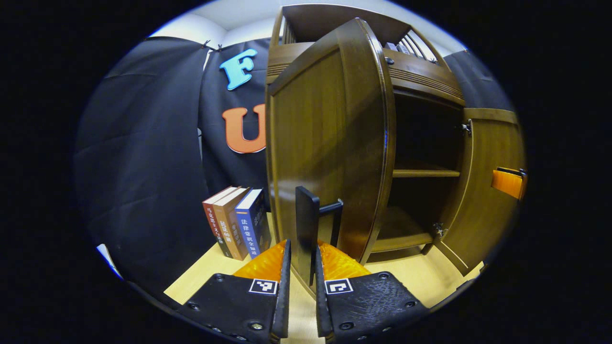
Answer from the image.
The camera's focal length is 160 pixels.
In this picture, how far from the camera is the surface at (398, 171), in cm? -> around 30.0 cm
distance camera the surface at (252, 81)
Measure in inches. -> around 26.6 in
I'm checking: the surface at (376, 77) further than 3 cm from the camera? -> yes
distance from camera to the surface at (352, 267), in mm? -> around 80 mm
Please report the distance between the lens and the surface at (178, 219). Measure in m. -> around 0.577 m
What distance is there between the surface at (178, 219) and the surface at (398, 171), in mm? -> around 982 mm
